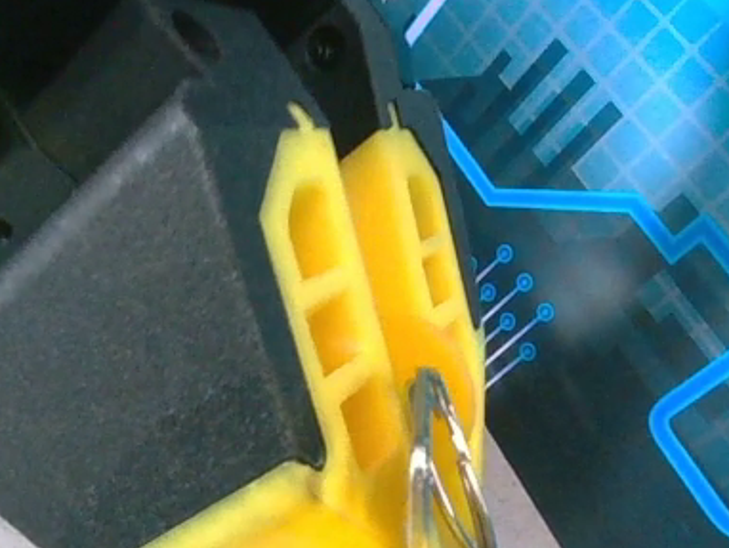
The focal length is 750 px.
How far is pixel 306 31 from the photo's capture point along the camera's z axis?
0.359 feet

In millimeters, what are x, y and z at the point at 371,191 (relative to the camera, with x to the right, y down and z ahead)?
(1, -11, 107)

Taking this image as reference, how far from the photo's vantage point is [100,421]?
0.079 metres

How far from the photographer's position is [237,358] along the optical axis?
7.1 centimetres

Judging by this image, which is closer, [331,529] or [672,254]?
[331,529]

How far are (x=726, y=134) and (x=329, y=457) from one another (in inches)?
24.59

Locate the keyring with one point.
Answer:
(451, 474)

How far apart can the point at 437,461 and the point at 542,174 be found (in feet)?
2.125

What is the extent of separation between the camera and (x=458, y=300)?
0.116 metres

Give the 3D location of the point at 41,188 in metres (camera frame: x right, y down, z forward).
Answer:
(-0.035, -0.009, 0.084)

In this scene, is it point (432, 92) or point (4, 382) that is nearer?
point (4, 382)

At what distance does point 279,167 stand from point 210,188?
12mm

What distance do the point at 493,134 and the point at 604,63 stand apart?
0.420 feet

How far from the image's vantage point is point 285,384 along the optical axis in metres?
0.071

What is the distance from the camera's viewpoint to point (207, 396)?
7.3 cm

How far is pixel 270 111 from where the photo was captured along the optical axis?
0.263 ft

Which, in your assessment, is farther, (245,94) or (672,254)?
(672,254)

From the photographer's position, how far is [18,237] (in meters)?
0.087
